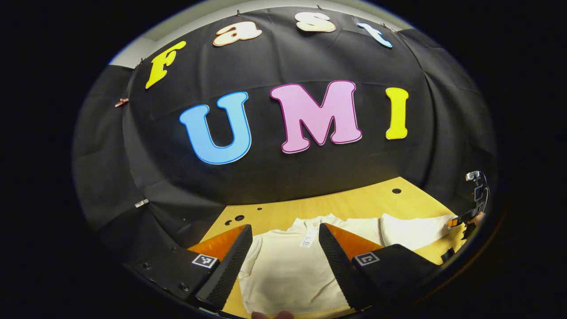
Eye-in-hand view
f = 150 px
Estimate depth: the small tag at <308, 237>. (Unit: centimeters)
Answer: ~43.9 cm
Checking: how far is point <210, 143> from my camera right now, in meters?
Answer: ~0.563 m
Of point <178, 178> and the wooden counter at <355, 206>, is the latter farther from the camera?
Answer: no
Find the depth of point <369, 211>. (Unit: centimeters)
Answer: ~48.4 cm
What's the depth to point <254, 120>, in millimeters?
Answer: ~539 mm
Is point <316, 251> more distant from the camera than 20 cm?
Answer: yes
